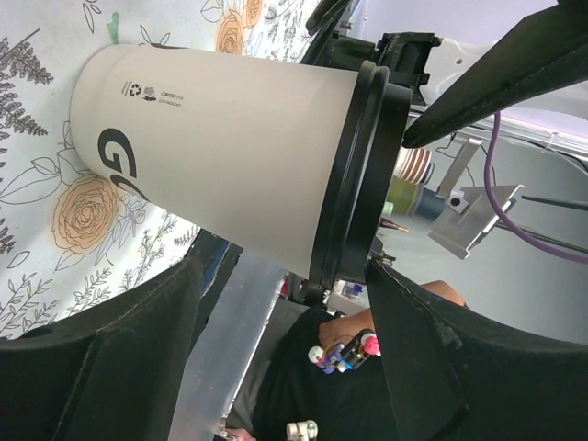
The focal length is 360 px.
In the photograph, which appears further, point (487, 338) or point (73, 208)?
point (73, 208)

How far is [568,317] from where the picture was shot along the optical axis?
2647mm

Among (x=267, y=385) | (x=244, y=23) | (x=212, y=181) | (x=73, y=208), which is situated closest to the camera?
(x=212, y=181)

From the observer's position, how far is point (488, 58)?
142mm

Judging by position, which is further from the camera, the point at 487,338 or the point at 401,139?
the point at 401,139

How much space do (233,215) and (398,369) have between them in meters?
0.071

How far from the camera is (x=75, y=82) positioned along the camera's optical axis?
0.137 meters

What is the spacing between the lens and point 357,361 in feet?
2.816

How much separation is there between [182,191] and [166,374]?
0.200 feet

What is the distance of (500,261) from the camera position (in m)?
2.760

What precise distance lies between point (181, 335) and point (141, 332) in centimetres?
3.5

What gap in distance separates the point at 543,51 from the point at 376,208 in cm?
7.8

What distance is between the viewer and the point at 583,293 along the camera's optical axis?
2.681 m

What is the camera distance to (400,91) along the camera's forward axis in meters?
0.114

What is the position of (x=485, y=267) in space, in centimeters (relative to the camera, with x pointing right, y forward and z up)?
(153.3, 275.8, -33.9)

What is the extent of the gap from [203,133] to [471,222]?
860 mm

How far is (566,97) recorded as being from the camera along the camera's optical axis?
0.356m

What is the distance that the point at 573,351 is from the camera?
0.043m

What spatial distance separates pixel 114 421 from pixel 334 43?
0.504m

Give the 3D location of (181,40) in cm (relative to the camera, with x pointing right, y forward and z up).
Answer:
(-5.6, 19.0, 9.7)

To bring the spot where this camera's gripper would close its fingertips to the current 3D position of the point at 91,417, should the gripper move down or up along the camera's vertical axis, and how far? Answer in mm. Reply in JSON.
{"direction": "down", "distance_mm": 19}

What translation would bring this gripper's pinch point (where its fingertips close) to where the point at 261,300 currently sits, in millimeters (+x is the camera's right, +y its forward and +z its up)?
(-45, 515, -124)

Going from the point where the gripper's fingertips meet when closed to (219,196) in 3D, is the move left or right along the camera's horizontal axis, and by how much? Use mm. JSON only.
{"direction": "left", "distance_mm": 22}

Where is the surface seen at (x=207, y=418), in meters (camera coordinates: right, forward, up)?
(-0.124, 0.559, -0.304)

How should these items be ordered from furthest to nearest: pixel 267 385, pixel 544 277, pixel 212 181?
1. pixel 544 277
2. pixel 267 385
3. pixel 212 181

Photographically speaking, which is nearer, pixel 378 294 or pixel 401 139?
pixel 401 139

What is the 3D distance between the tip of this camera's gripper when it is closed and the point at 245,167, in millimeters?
52
